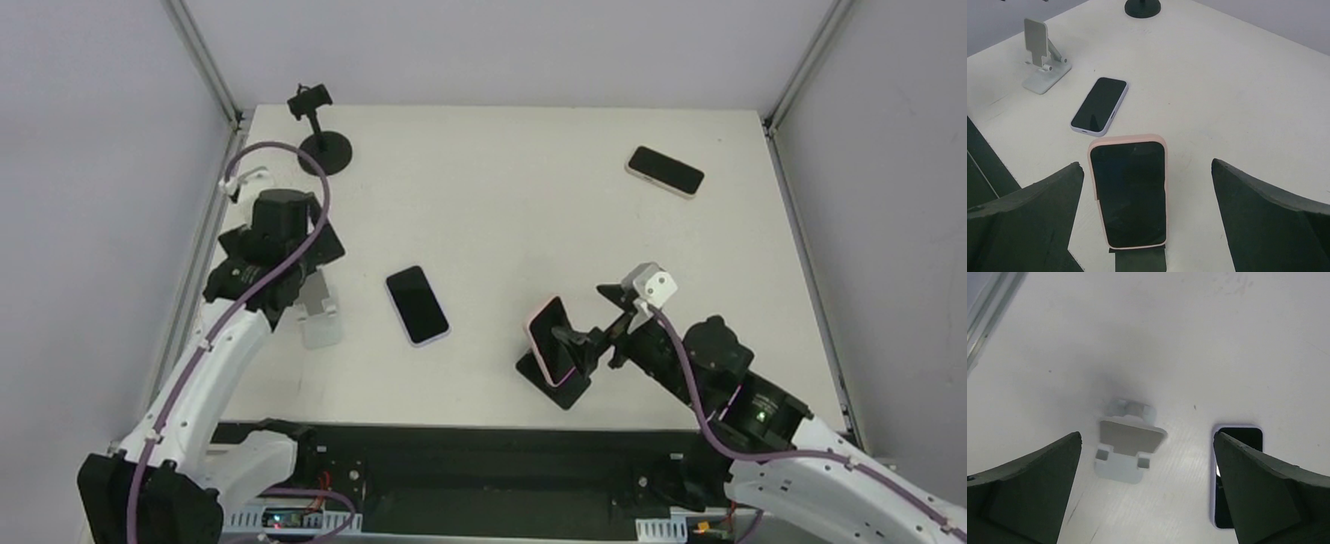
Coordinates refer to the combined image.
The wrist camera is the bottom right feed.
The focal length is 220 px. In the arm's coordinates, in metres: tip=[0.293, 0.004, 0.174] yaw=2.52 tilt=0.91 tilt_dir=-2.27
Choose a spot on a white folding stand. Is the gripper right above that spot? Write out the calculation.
White folding stand: pixel (1127, 447)
Going straight down, the gripper lands at: (1142, 432)
Gap right in the image ~ -0.013 m
Gap up in the image ~ -0.021 m
Image right, in the arm's axes = (cos(yaw), sin(yaw)) = (cos(2.52), sin(2.52)) = (-0.813, 0.582)
Image up, in the arm's axes = (-sin(yaw), cos(yaw)) = (-0.582, -0.813)
Move = gap right * image right + gap up * image up = -0.013 * (-0.813, 0.582) + (-0.021) * (-0.582, -0.813) = (0.023, 0.010) m
Goal = tip + move = (0.293, 0.004) + (0.023, 0.010) = (0.316, 0.014) m
Length of the move = sqrt(0.023**2 + 0.010**2) = 0.025 m
Lined up (within 0.02 m)? 0.025 >= 0.02, so no
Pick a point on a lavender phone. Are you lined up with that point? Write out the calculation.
Lavender phone: pixel (1247, 437)
Going straight down, the gripper lands at: (1142, 432)
Gap right in the image ~ 0.159 m
Gap up in the image ~ -0.015 m
Image right, in the arm's axes = (cos(yaw), sin(yaw)) = (cos(2.52), sin(2.52)) = (-0.813, 0.582)
Image up, in the arm's axes = (-sin(yaw), cos(yaw)) = (-0.582, -0.813)
Move = gap right * image right + gap up * image up = 0.159 * (-0.813, 0.582) + (-0.015) * (-0.582, -0.813) = (-0.121, 0.105) m
Goal = tip + move = (0.293, 0.004) + (-0.121, 0.105) = (0.172, 0.109) m
Length of the move = sqrt((-0.121)**2 + 0.105**2) = 0.160 m
Lined up (within 0.02 m)? 0.160 >= 0.02, so no
